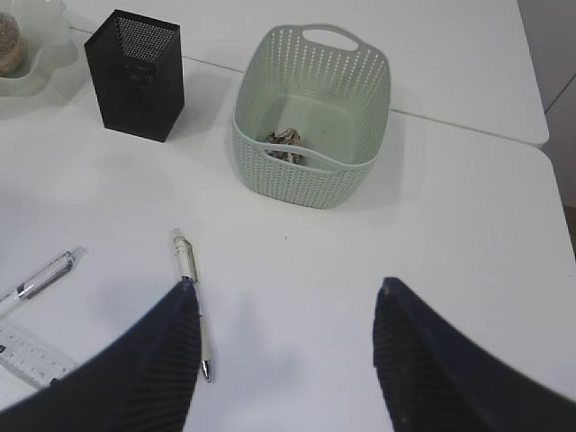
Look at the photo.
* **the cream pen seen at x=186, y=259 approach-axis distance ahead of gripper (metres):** 0.257
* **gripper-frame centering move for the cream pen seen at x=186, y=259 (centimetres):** 8.8 left, then 15.1 down
